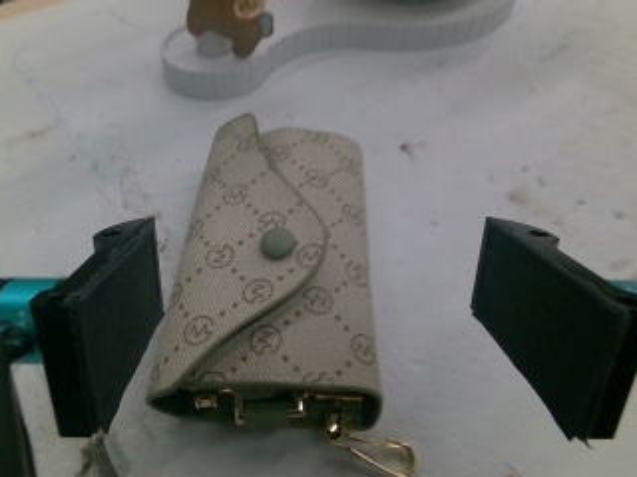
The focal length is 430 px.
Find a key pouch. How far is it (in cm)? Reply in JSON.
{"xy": [265, 360], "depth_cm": 11.0}
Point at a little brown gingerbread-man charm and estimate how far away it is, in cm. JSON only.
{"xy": [239, 18], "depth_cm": 20.2}
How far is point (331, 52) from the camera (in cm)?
24.9
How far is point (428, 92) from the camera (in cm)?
22.6
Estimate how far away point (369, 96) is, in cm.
22.4
